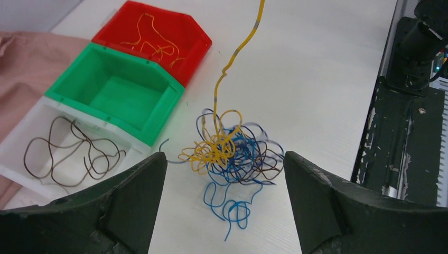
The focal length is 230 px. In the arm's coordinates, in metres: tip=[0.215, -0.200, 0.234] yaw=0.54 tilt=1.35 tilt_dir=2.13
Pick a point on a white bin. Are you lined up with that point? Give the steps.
White bin: pixel (20, 129)
Going straight down, the gripper lands at: (237, 205)
Offset right in the image ≈ -0.315 m
Offset up in the image ≈ 0.100 m
Image right, in the arm's axes = (cos(yaw), sin(yaw)) = (cos(0.54), sin(0.54)) = (0.858, 0.514)
Image up, in the arm's axes = (-sin(yaw), cos(yaw)) = (-0.514, 0.858)
Move = offset right * image right + offset up * image up = -0.315 * (0.858, 0.514) + 0.100 * (-0.514, 0.858) = (-0.322, -0.076) m
New position = tip + move = (0.215, -0.200) + (-0.322, -0.076) = (-0.107, -0.276) m
Distance to move = sqrt((-0.322)^2 + (-0.076)^2) = 0.331 m
Lined up (within 0.02 m)? 0.331 >= 0.02, so no
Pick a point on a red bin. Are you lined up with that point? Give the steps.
Red bin: pixel (201, 39)
Going straight down, the gripper lands at: (237, 205)
Offset right in the image ≈ -0.061 m
Offset up in the image ≈ 0.300 m
Image right, in the arm's axes = (cos(yaw), sin(yaw)) = (cos(0.54), sin(0.54)) = (0.858, 0.514)
Image up, in the arm's axes = (-sin(yaw), cos(yaw)) = (-0.514, 0.858)
Move = offset right * image right + offset up * image up = -0.061 * (0.858, 0.514) + 0.300 * (-0.514, 0.858) = (-0.207, 0.226) m
New position = tip + move = (0.215, -0.200) + (-0.207, 0.226) = (0.008, 0.026) m
Distance to move = sqrt((-0.207)^2 + 0.226^2) = 0.306 m
Lined up (within 0.02 m)? 0.306 >= 0.02, so no
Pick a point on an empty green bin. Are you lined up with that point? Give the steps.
Empty green bin: pixel (78, 74)
Going straight down, the gripper lands at: (237, 205)
Offset right in the image ≈ -0.266 m
Offset up in the image ≈ 0.210 m
Image right, in the arm's axes = (cos(yaw), sin(yaw)) = (cos(0.54), sin(0.54)) = (0.858, 0.514)
Image up, in the arm's axes = (-sin(yaw), cos(yaw)) = (-0.514, 0.858)
Move = offset right * image right + offset up * image up = -0.266 * (0.858, 0.514) + 0.210 * (-0.514, 0.858) = (-0.336, 0.043) m
New position = tip + move = (0.215, -0.200) + (-0.336, 0.043) = (-0.121, -0.157) m
Distance to move = sqrt((-0.336)^2 + 0.043^2) = 0.339 m
Lined up (within 0.02 m)? 0.339 >= 0.02, so no
